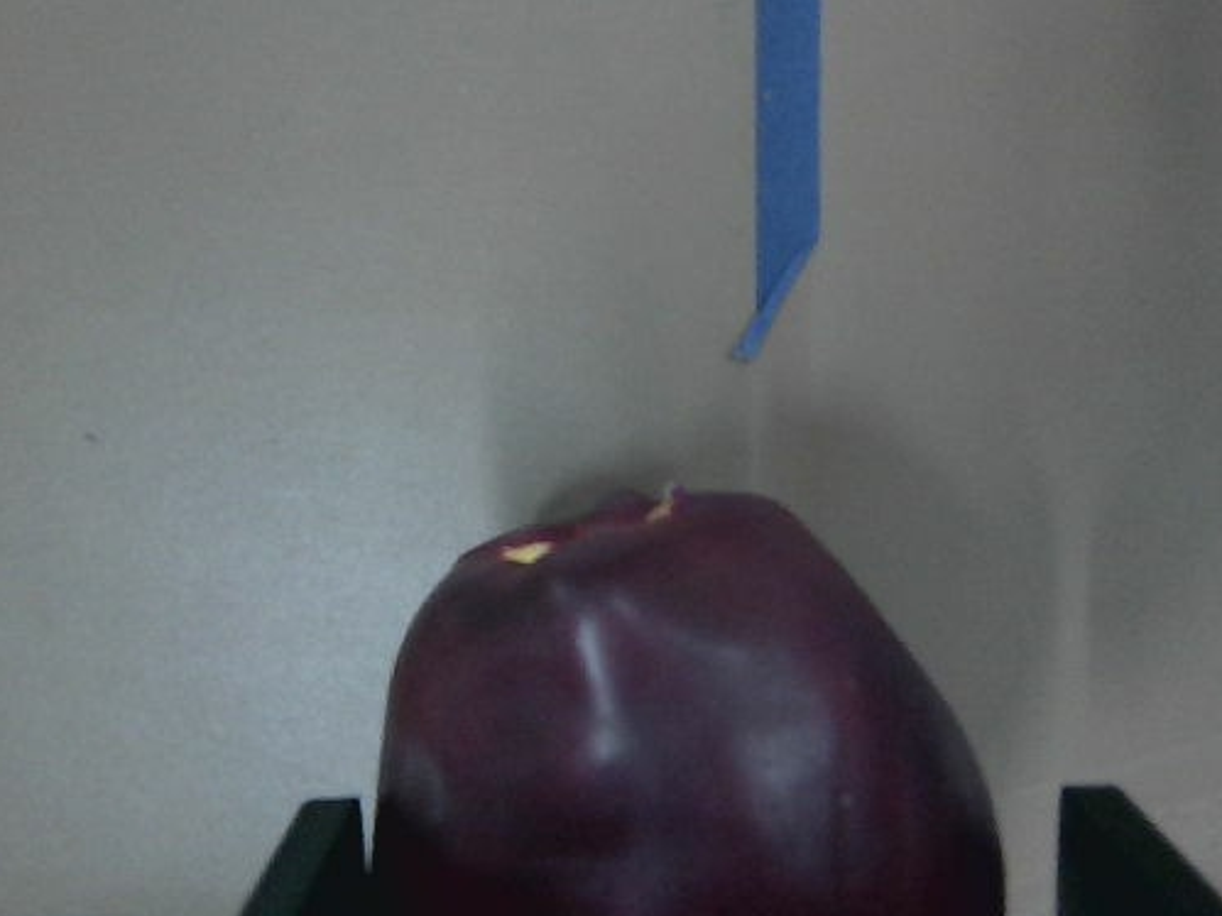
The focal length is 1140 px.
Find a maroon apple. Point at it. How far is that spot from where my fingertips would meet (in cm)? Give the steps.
Where the fingertips would meet: pixel (703, 816), depth ≈ 16.0 cm
Maroon apple: pixel (677, 772), depth ≈ 13.7 cm
Forward = object depth - fingertip depth = 13.7 - 16.0 = -2.3 cm
Right of the fingertips ≈ -0.5 cm
Down from the fingertips ≈ -1.3 cm
Distance = sqrt(forward^2 + right^2 + down^2) = sqrt((-2.3)^2 + (-0.5)^2 + (-1.3)^2) = 2.7 cm
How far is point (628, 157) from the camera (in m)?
0.178
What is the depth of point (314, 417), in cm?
18.4
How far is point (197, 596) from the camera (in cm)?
18.8
